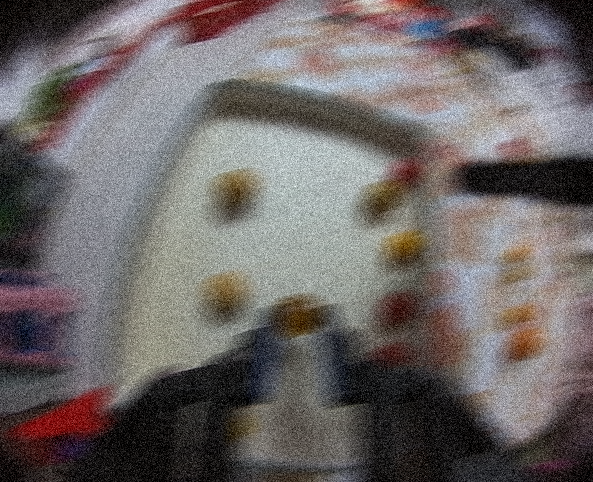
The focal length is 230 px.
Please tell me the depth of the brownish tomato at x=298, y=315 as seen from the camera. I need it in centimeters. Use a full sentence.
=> In camera coordinates, the brownish tomato at x=298, y=315 has a depth of 11.2 centimetres.
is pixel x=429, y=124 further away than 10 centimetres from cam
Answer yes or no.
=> yes
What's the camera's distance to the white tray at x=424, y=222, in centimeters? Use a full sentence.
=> In camera coordinates, the white tray at x=424, y=222 has a depth of 16.2 centimetres.
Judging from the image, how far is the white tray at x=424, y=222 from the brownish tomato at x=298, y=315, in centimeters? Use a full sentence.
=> As the crow flies, the white tray at x=424, y=222 to the brownish tomato at x=298, y=315 is 12.5 centimetres.
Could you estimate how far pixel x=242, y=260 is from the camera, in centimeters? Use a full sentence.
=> Pixel x=242, y=260 has a depth from the camera of 15.9 centimetres.
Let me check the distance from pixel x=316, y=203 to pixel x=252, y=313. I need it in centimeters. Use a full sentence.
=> The real-world distance between pixel x=316, y=203 and pixel x=252, y=313 is approximately 9.6 centimetres.
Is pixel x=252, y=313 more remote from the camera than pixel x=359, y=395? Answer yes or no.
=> yes
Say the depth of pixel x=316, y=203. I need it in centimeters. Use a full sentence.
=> The distance between the lens and pixel x=316, y=203 is 17.6 centimetres.
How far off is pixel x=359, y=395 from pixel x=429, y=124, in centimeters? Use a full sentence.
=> distance from pixel x=429, y=124 to pixel x=359, y=395 is roughly 31.2 centimetres
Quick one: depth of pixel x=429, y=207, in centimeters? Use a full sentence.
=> The z-distance from the camera to pixel x=429, y=207 is 15.9 centimetres.
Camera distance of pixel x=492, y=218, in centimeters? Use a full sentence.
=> Seen from the camera, pixel x=492, y=218 lies at a depth of 20.3 centimetres.
